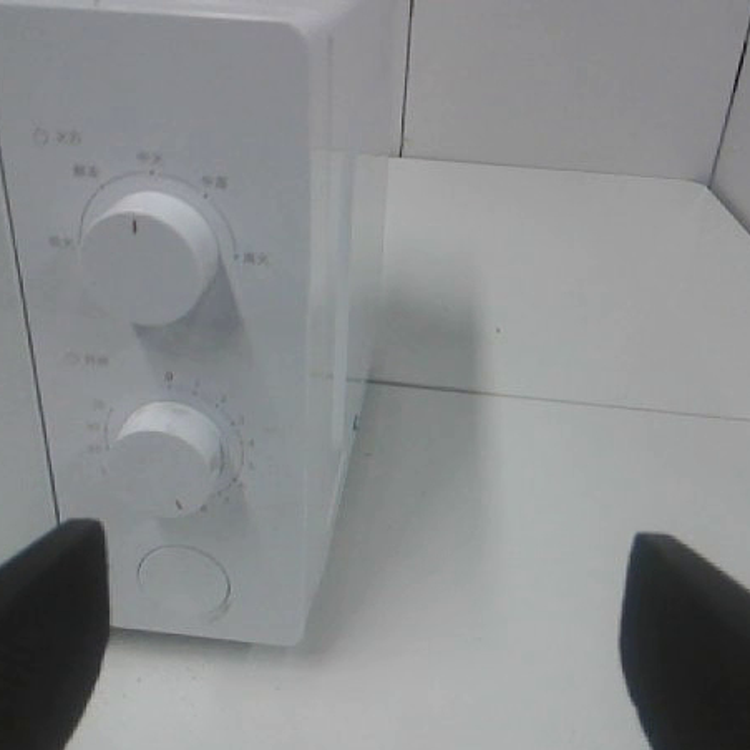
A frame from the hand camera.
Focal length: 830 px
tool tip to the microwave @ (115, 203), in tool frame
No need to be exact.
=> 7 centimetres left, then 3 centimetres up, then 15 centimetres forward
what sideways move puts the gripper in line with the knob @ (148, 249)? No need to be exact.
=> 6 centimetres left
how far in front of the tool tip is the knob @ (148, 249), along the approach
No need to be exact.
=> 13 centimetres
